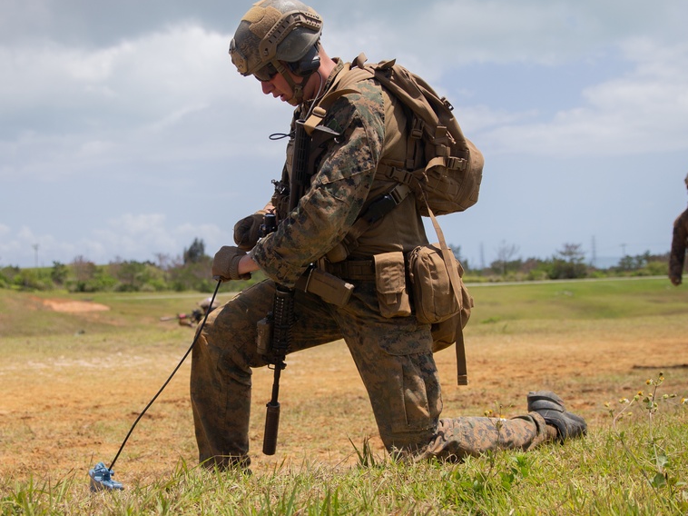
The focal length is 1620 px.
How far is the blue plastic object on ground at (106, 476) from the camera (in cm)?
689.5
